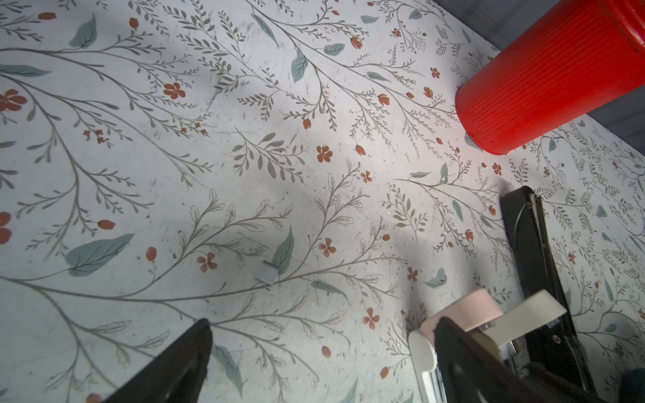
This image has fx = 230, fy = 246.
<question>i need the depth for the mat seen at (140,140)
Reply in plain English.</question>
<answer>Measured from the camera, the mat seen at (140,140) is 16.0 centimetres away.</answer>
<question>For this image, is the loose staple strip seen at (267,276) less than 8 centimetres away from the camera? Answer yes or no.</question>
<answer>no</answer>
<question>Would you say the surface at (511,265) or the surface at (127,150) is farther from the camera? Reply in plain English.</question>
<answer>Between the surface at (511,265) and the surface at (127,150), the greater distance from the camera belongs to the surface at (511,265).</answer>
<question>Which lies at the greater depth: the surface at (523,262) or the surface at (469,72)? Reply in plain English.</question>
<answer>Of the surface at (523,262) and the surface at (469,72), the one sitting further away is the surface at (469,72).</answer>
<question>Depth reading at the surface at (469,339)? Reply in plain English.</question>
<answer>Along the camera's viewing axis, the surface at (469,339) is 7.8 centimetres out.</answer>
